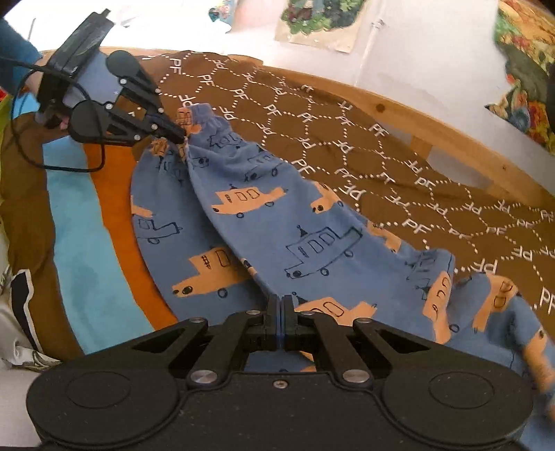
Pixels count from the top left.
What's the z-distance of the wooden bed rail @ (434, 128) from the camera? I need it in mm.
Somewhere near 437 millimeters.

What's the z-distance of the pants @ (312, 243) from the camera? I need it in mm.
Somewhere near 246 millimeters.

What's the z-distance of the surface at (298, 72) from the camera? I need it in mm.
Somewhere near 578 millimeters.

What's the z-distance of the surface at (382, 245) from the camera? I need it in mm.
Somewhere near 247 millimeters.

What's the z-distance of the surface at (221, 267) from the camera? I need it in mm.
Somewhere near 212 millimeters.

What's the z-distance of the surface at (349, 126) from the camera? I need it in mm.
Somewhere near 481 millimeters.

